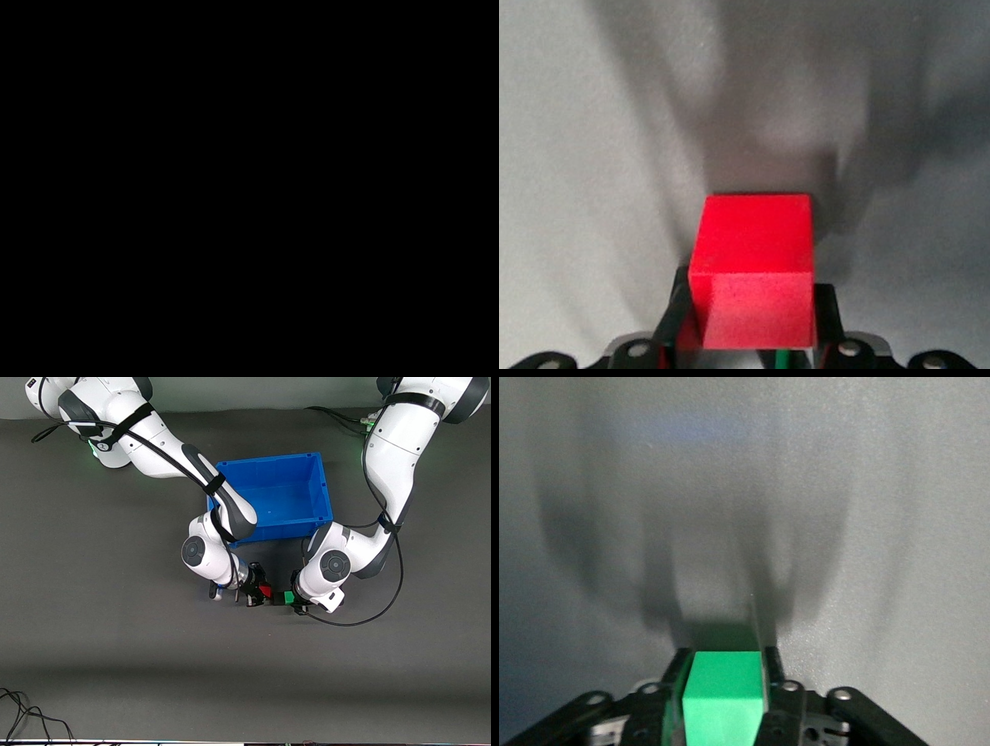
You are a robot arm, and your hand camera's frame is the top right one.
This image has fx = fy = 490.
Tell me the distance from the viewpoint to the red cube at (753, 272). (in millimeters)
139 millimeters or so.

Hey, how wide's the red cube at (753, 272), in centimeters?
Probably around 3.5 centimeters.

